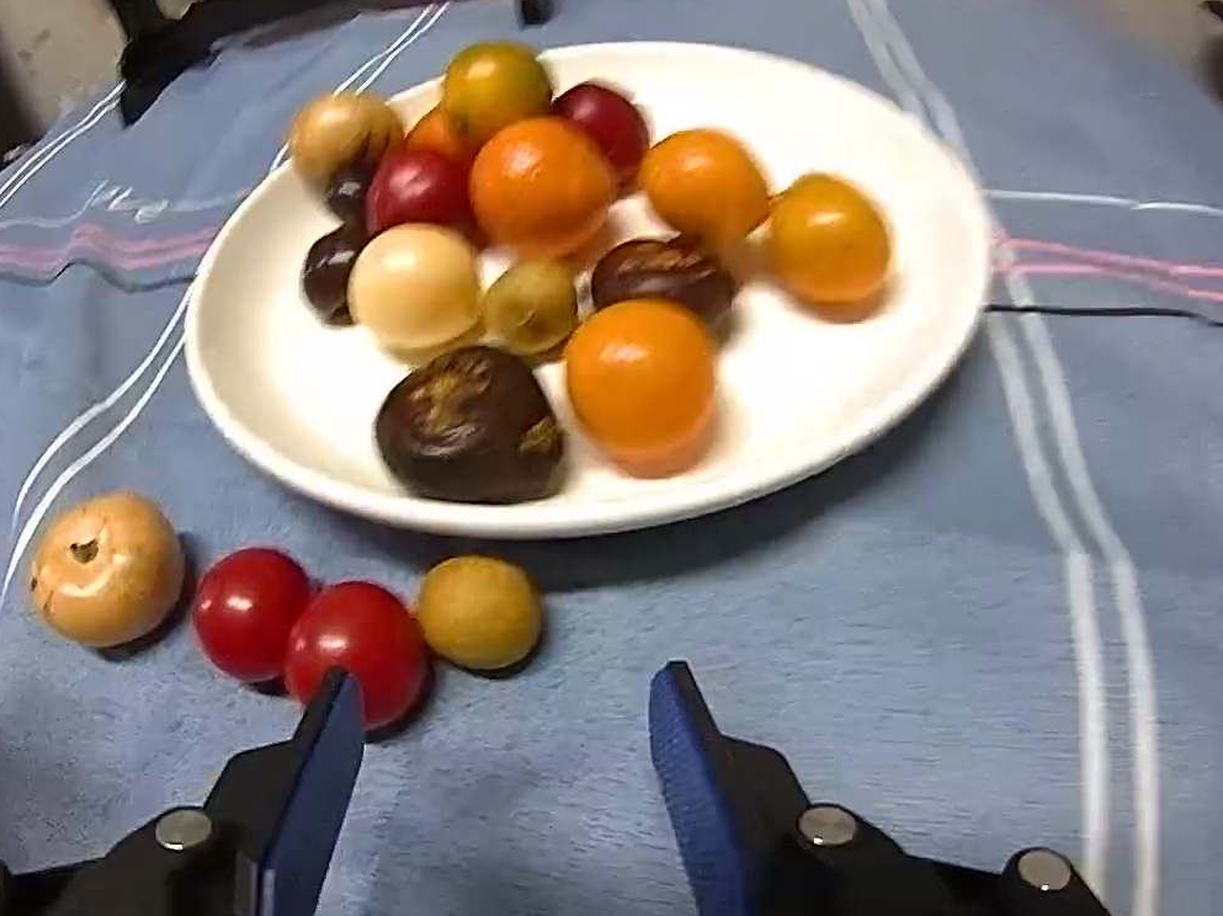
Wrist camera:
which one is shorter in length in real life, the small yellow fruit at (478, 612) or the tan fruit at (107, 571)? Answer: The small yellow fruit
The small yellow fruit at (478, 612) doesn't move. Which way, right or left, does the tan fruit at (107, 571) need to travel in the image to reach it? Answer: Right
